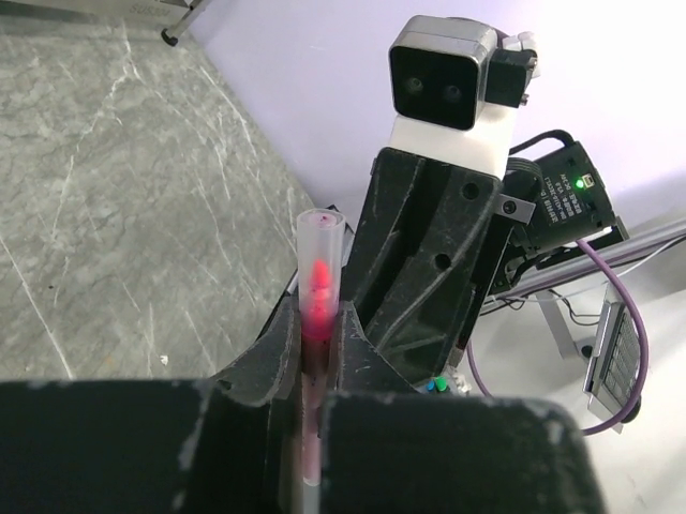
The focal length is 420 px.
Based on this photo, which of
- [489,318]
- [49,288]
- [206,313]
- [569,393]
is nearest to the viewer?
[49,288]

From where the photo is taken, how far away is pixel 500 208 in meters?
0.186

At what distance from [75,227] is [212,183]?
0.201 metres

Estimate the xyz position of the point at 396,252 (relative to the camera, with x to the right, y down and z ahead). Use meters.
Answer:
(0.025, -0.003, 0.191)

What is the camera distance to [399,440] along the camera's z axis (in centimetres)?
3.1

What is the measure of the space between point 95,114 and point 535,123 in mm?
603

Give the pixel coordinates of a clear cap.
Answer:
[319,241]

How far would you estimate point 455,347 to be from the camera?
0.209 meters

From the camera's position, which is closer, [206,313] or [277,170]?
[206,313]

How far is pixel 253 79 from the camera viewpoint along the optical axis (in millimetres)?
700

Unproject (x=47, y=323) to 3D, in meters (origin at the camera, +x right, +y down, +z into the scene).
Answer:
(-0.223, 0.049, 0.315)

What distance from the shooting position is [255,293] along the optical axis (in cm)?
52.5

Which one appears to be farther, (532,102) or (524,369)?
(524,369)

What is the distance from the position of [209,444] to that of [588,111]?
748mm

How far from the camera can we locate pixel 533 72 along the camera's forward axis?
6.90 inches

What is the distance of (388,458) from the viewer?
1.19 inches

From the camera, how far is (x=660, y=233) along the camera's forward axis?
66.2cm

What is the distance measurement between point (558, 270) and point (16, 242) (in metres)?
0.757
